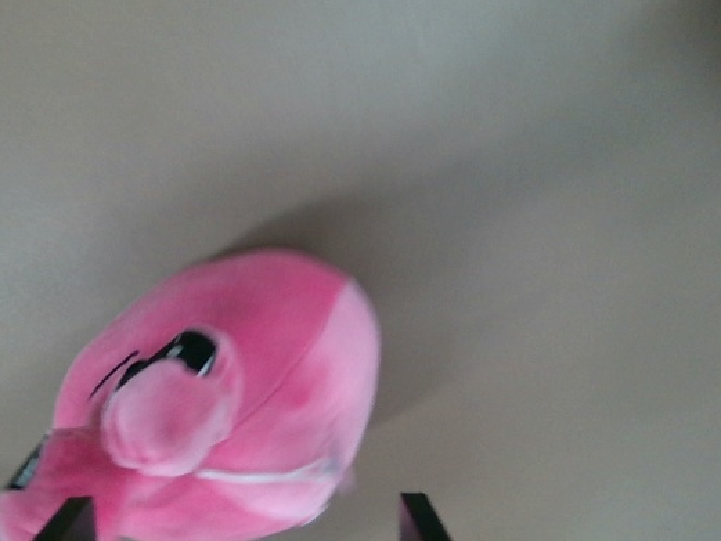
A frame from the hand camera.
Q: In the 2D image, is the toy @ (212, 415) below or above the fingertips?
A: above
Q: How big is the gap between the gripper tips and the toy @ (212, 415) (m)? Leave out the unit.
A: 0.047
